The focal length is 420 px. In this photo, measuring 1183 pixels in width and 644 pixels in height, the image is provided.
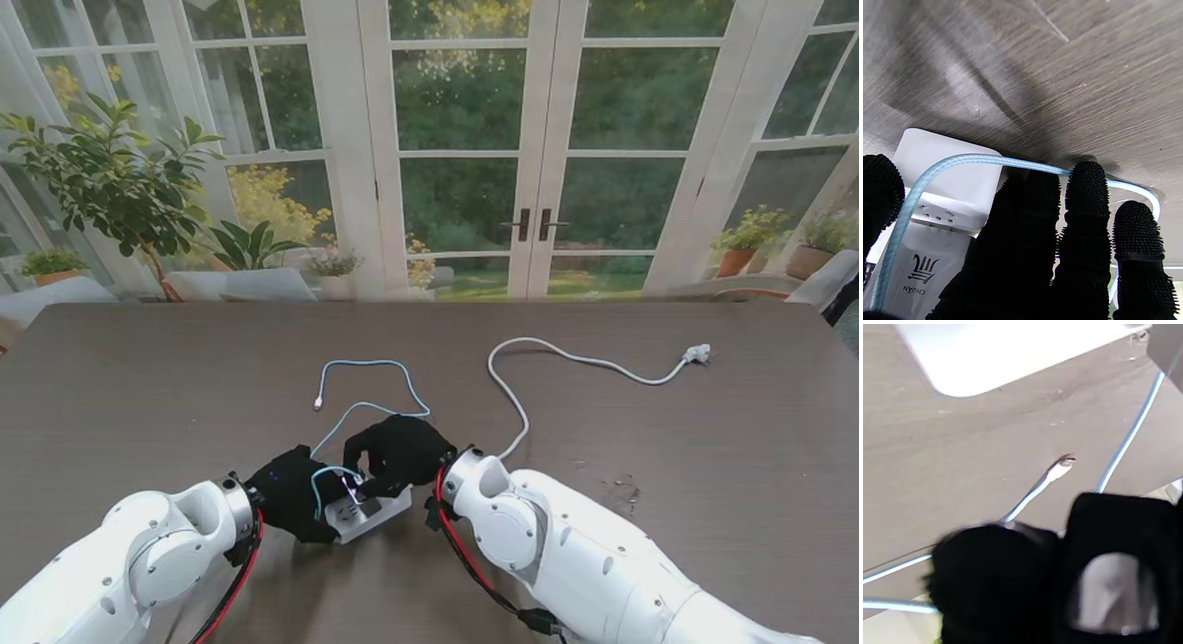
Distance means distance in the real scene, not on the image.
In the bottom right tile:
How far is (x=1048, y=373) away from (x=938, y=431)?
48 millimetres

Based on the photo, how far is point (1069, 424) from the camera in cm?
24.0

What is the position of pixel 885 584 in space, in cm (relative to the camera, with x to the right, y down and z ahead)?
(-9.8, 7.7, 36.0)

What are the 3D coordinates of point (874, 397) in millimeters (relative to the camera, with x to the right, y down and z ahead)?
(-41, -25, 144)

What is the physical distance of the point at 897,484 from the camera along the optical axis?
20.7 cm

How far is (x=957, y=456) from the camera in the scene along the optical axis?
21.1 centimetres

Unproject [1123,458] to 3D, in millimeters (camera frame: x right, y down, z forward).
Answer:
(92, -25, 383)

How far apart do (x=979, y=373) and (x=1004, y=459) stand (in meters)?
0.147

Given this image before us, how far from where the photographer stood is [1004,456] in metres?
0.238

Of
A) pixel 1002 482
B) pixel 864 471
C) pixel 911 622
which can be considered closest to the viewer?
pixel 864 471

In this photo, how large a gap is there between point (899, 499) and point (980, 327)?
0.148 meters

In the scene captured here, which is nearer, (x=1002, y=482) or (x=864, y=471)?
(x=864, y=471)

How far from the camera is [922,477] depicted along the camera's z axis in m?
0.212

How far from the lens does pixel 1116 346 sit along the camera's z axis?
181 mm

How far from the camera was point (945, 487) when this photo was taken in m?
0.238

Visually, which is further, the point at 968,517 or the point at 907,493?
the point at 968,517

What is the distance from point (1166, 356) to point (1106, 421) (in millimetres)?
160

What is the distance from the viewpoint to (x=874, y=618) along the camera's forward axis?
496 millimetres

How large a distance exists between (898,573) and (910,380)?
0.238 meters

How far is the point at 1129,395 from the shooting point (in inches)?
9.54

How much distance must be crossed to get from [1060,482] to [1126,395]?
0.120 meters

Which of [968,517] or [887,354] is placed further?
[968,517]

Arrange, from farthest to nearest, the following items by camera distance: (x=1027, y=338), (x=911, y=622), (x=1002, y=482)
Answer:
(x=911, y=622), (x=1002, y=482), (x=1027, y=338)
